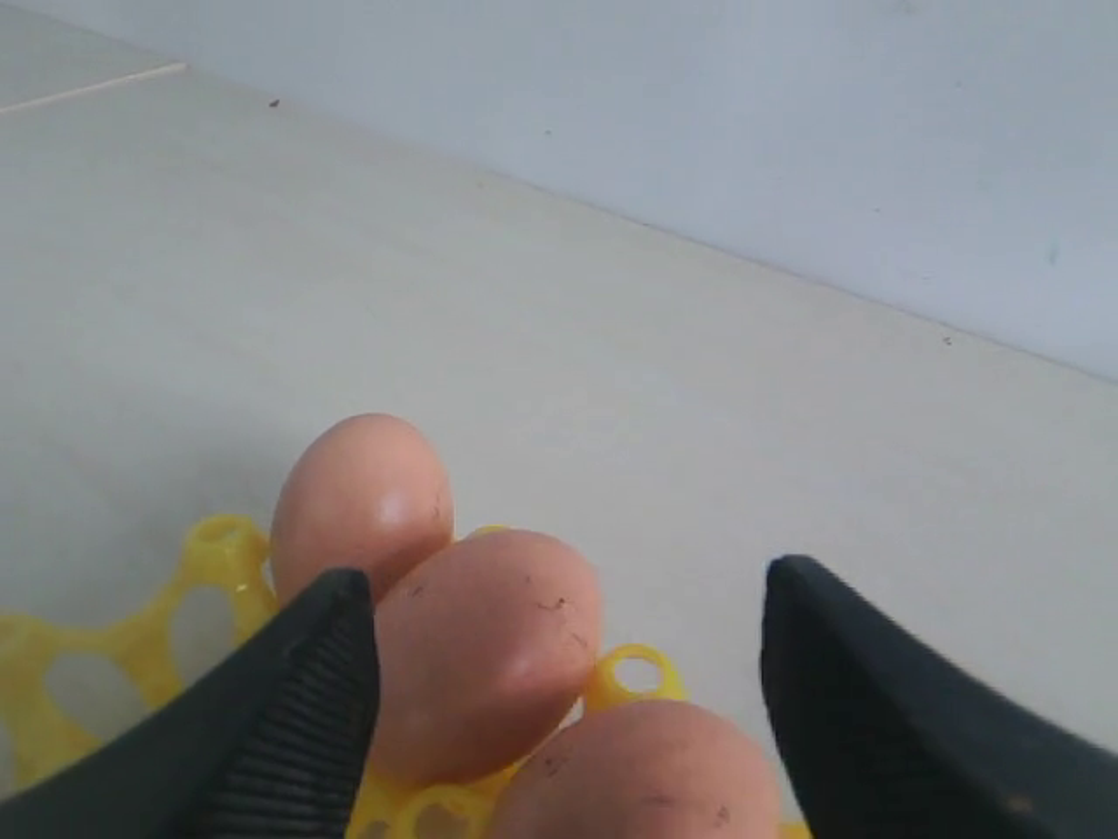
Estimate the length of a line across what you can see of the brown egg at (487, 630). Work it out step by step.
True size ≈ 4.7 cm
Endpoints: (482, 775), (492, 531)
Size in the image = √((492 − 482)² + (775 − 531)²) = 244 px
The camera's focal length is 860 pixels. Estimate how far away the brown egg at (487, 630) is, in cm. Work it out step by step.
Depth = focal length × true size ÷ size in the image = 860 × 4.7 ÷ 244 = 16.6 cm
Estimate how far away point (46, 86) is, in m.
0.60
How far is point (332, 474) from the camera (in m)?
0.20
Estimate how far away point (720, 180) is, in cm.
41.8
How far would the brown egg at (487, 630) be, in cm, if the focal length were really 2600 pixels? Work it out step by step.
Depth = focal length × true size ÷ size in the image = 2600 × 4.7 ÷ 244 = 50.1 cm
